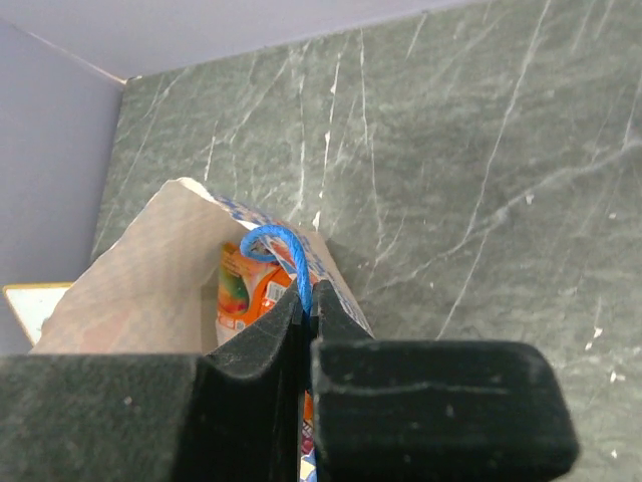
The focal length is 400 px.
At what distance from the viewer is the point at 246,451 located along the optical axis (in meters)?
0.051

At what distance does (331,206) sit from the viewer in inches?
21.09

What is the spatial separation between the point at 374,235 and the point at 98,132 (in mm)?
650

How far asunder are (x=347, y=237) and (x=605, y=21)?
371 mm

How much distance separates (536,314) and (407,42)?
1.237 ft

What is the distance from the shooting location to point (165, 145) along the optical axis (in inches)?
28.36

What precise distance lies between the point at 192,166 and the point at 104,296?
0.394m

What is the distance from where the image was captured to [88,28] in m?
0.662

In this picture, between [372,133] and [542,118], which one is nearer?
[542,118]

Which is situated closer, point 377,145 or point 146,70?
point 377,145

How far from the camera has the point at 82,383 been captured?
3.2 cm

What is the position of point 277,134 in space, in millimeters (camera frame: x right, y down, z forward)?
(-78, -159, 602)

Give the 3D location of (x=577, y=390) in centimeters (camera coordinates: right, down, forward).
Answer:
(23.9, 14.6, 37.5)

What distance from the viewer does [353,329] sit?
9.2 cm

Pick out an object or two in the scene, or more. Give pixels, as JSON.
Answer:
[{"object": "blue cord", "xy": [299, 260]}]

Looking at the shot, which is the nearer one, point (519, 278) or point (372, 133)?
point (519, 278)

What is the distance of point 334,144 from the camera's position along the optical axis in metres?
0.551

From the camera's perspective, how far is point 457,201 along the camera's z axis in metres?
0.459
